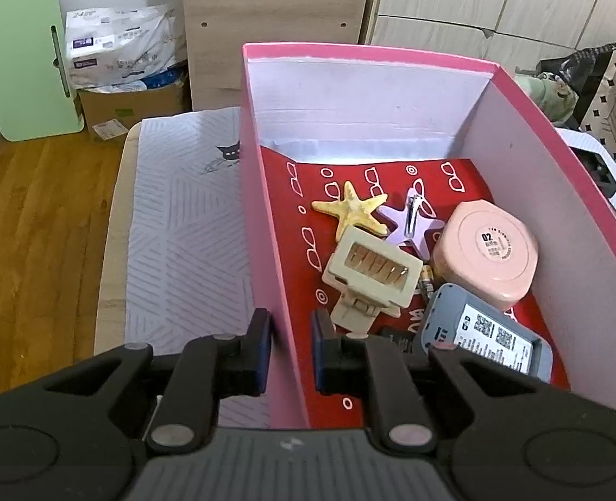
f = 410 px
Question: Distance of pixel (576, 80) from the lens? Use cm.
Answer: 98.5 cm

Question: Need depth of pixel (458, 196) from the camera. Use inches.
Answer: 12.2 in

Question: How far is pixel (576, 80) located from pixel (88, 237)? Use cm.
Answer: 156.3 cm

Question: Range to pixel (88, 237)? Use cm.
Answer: 106.2 cm

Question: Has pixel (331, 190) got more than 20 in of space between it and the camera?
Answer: no

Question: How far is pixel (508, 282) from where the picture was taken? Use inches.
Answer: 9.7 in

